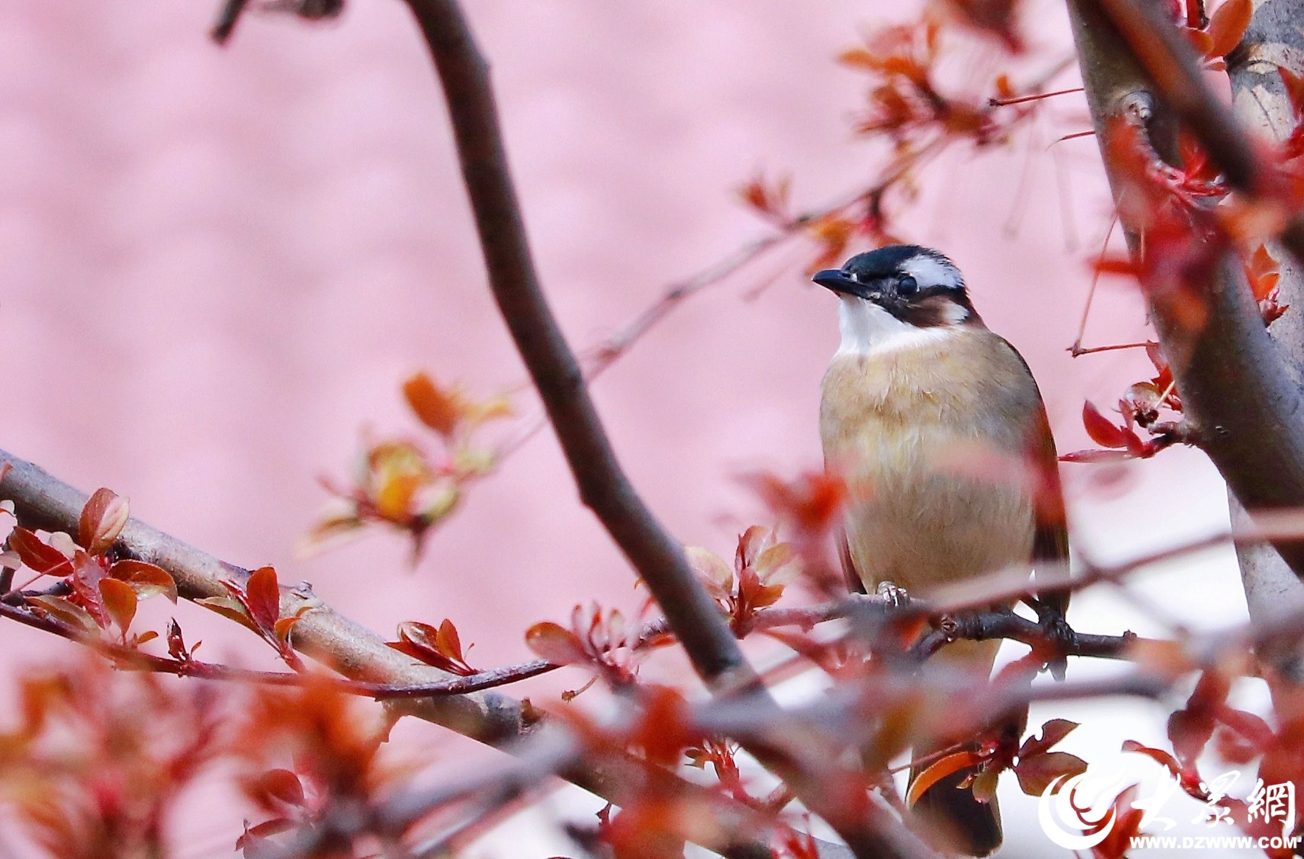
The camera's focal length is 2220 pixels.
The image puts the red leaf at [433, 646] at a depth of 66 centimeters.
